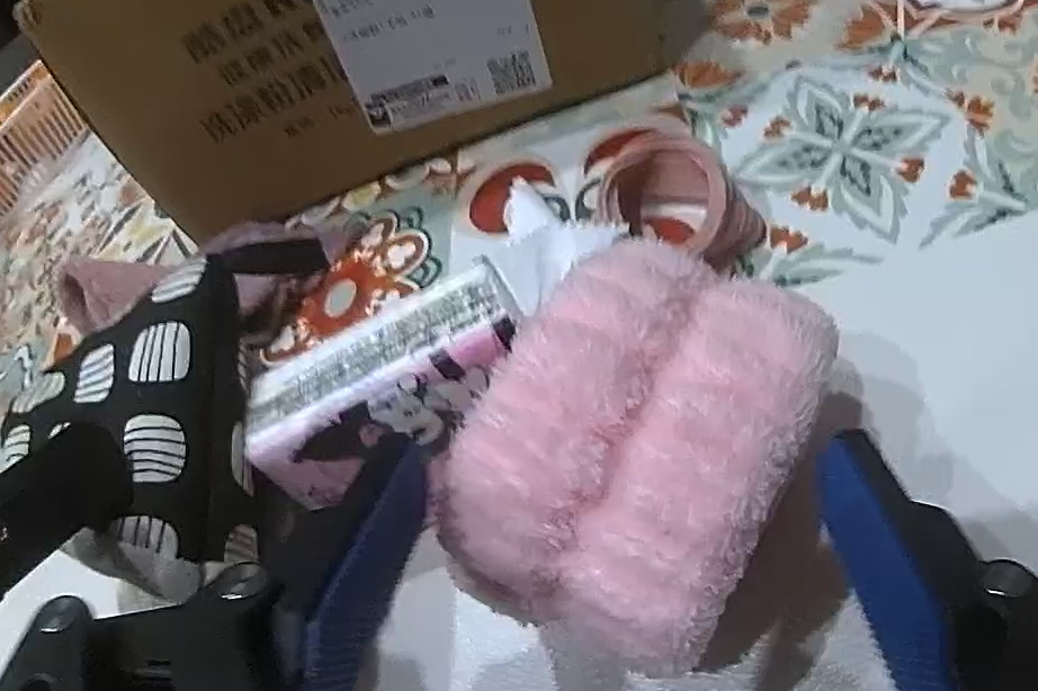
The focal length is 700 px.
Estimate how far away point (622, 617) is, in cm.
10.2
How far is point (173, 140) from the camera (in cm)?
23.8
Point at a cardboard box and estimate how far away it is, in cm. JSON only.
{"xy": [314, 16], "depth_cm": 21.8}
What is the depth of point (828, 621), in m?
0.128
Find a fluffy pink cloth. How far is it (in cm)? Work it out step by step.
Pixel: (626, 452)
Edge pixels: (495, 374), (770, 509)
Size in pixels = √((770 - 495)² + (509 - 374)²) = 306 px
Physical size ≈ 5.1 cm
Distance from the camera = focal length · physical size / size in pixels = 700 · 5.1 / 306 = 11.7 cm
